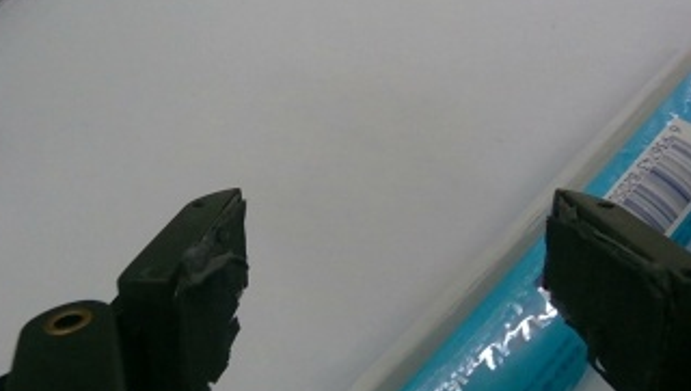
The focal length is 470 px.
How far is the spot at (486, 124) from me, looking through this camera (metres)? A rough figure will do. 0.26 metres.
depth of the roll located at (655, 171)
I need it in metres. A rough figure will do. 0.17 metres.
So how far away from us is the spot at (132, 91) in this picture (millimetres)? 318 millimetres.
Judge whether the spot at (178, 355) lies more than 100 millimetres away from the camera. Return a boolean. False
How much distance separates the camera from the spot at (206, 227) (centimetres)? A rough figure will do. 8 centimetres.
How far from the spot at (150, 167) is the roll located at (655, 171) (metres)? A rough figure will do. 0.26 metres.
